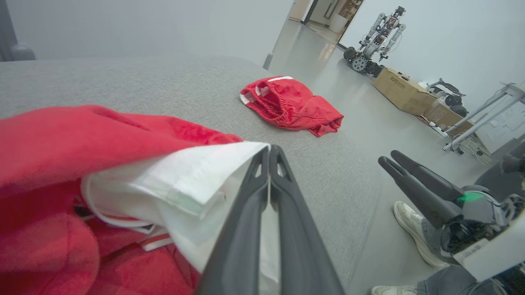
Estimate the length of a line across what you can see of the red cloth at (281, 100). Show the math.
Physical size ≈ 18.3 cm
Opposite edges: (253, 82), (331, 131)
Size in pixels = √((331 - 253)² + (131 - 82)²) = 92 px
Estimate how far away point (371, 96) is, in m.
2.21
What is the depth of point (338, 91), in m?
1.92
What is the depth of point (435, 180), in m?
0.23
